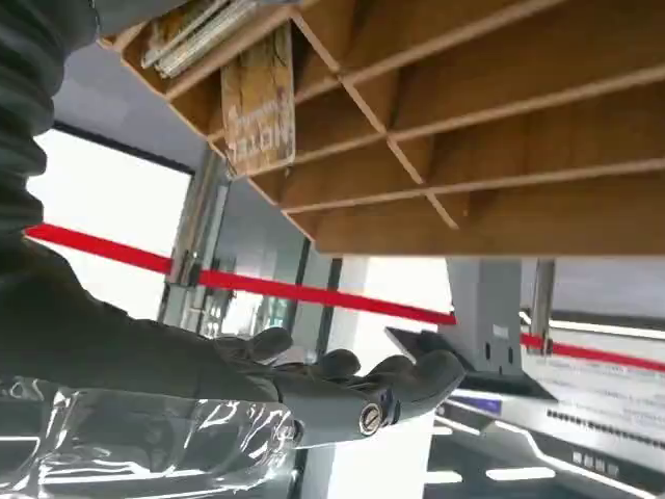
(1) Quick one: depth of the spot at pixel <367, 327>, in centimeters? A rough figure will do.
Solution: 335 centimeters.
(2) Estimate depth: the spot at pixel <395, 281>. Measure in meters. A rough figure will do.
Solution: About 3.57 meters from the camera.
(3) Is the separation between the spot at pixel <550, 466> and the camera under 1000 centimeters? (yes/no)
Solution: Yes.
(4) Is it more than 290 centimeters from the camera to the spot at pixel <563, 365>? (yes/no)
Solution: Yes.
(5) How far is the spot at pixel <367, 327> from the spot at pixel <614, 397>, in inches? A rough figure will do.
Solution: It's about 186 inches.
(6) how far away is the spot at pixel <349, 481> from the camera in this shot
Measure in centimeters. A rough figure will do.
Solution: It's about 303 centimeters away.
